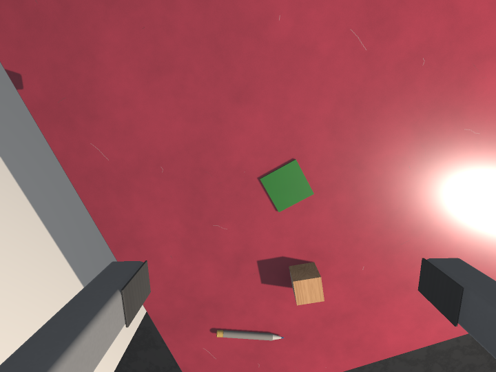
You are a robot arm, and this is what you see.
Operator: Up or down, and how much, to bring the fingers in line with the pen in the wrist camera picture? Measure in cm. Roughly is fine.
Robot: 22cm down
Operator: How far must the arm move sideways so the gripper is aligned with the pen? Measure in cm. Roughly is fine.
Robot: 2cm to the left
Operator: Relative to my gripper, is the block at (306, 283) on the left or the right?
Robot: right
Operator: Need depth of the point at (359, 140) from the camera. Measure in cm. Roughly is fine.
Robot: about 30cm
